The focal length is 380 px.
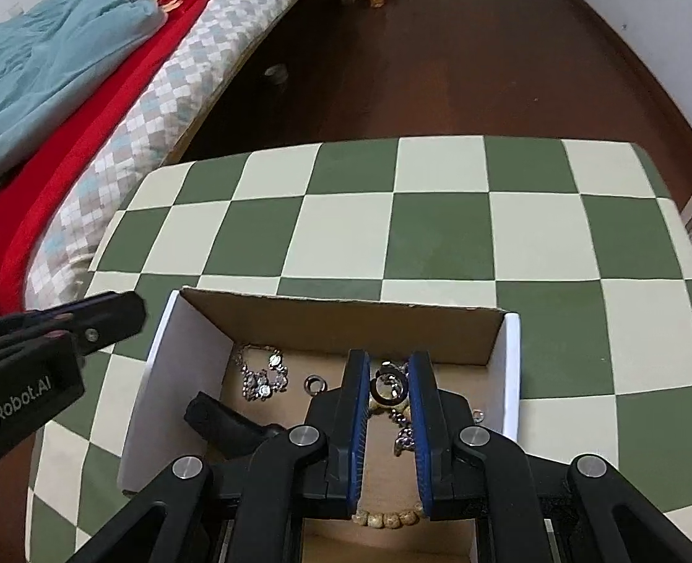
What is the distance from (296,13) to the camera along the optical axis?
1.754 m

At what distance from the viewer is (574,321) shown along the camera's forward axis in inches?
8.12

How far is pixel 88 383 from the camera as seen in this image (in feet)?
0.884

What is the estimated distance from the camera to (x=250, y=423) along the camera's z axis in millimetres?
185

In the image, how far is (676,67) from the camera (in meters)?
0.681

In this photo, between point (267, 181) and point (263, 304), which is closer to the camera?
point (263, 304)

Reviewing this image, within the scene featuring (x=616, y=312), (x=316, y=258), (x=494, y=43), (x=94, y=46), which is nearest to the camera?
(x=616, y=312)

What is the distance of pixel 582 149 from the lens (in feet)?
0.896

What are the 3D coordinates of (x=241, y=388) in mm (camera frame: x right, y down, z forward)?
(-69, 70, 236)

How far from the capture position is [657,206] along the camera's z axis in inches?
8.93

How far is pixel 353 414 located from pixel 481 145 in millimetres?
282

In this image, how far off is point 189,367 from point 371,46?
4.912 feet

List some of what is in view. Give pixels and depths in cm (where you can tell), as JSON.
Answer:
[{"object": "open cardboard box", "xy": [341, 317], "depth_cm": 18.6}, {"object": "small ring", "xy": [315, 383]}, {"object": "silver crystal bracelet", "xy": [262, 375]}, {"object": "silver ring", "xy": [389, 388]}]

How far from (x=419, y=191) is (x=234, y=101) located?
4.199ft

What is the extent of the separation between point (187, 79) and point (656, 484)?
754 mm

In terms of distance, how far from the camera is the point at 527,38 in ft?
3.832

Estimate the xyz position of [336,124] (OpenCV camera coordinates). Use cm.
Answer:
(-3.6, -46.3, 106.9)

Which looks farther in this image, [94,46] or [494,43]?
[494,43]
